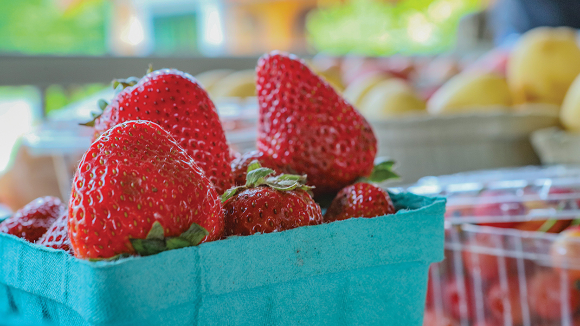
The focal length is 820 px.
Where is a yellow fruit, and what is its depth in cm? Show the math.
Location: (470, 94)
Endpoints: (427, 101), (508, 87)
Span in pixels = √((508 - 427)² + (101 - 87)²) = 82 px
Actual span ≈ 6.5 cm
Depth = focal length · actual span / span in pixels = 820 · 6.5 / 82 = 65.0 cm
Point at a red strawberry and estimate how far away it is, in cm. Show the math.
Location: (138, 193)
Endpoints: (68, 207), (210, 182)
Span in pixels = √((210 - 68)² + (207 - 182)²) = 144 px
Actual span ≈ 4.6 cm
Depth = focal length · actual span / span in pixels = 820 · 4.6 / 144 = 26.2 cm
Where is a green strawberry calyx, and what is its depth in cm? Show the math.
Location: (268, 181)
Endpoints: (222, 194), (305, 178)
Span in pixels = √((305 - 222)² + (194 - 178)²) = 85 px
Actual span ≈ 3.0 cm
Depth = focal length · actual span / span in pixels = 820 · 3.0 / 85 = 28.9 cm
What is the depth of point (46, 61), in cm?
86.3
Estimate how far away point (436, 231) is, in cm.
29.9
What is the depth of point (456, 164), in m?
0.593
